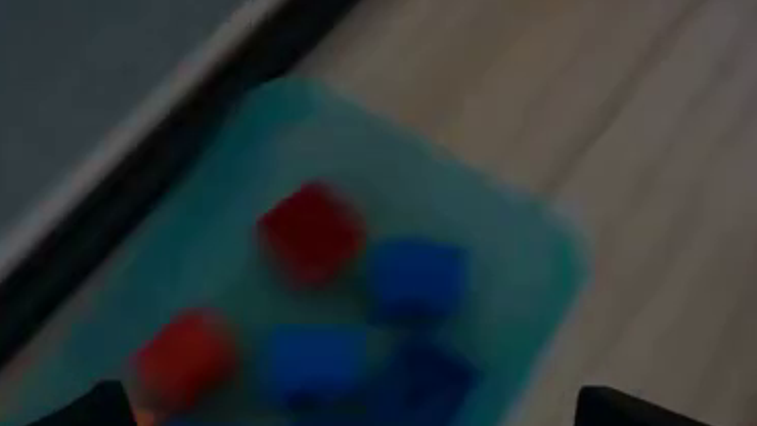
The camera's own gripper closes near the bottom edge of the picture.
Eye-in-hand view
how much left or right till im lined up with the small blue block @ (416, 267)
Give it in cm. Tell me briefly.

3 cm to the right.

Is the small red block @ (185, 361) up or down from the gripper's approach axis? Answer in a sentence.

To aim directly at the small red block @ (185, 361), the end effector must shift, in its own frame, down.

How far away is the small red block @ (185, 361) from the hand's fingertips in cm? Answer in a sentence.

The fingertips are 13 cm from the small red block @ (185, 361).

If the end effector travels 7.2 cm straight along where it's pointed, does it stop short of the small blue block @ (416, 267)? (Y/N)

Y

